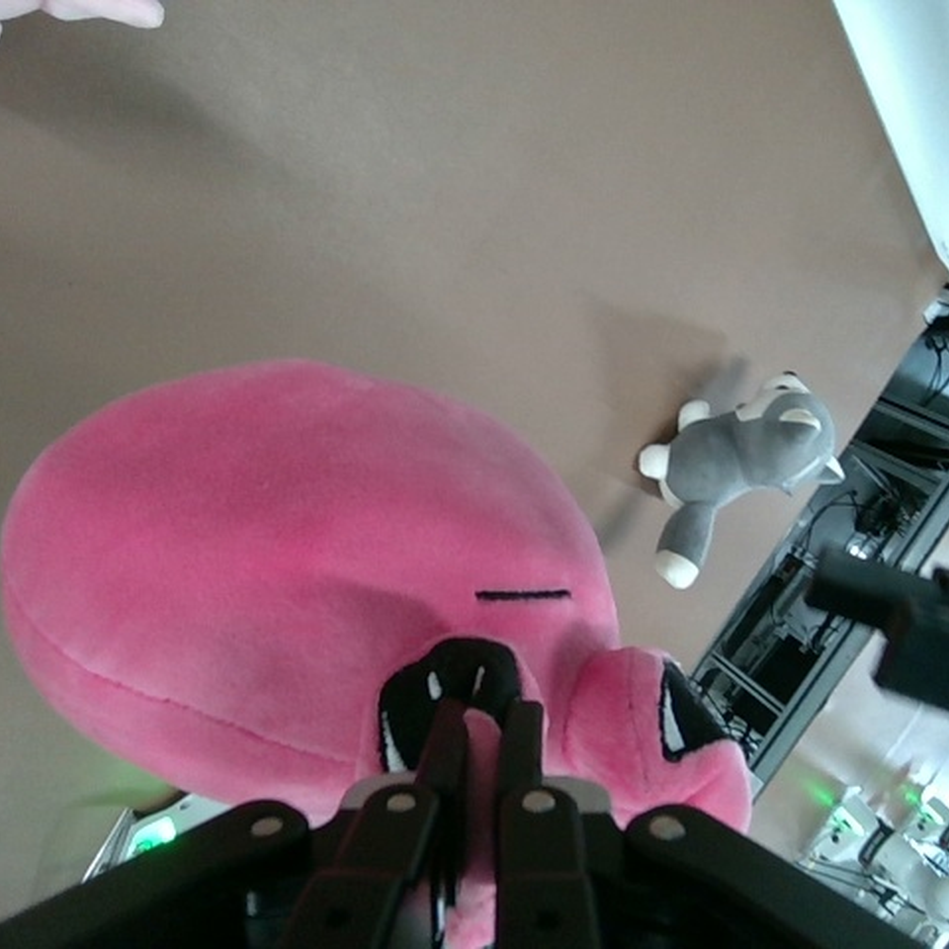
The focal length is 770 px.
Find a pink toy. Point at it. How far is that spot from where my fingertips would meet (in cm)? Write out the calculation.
Where the fingertips would meet: at (487, 772), depth ≈ 16.4 cm
Pink toy: at (263, 558), depth ≈ 18.4 cm
Forward = object depth - fingertip depth = 18.4 - 16.4 = 2.0 cm
Right of the fingertips ≈ -5.5 cm
Down from the fingertips ≈ -4.4 cm
Straight-line distance = √(forward² + right² + down²) = √(2.0² + (-5.5)² + (-4.4)²) = 7.3 cm
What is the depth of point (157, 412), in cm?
20.1
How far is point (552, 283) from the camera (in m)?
0.693
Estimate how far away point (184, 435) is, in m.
0.197
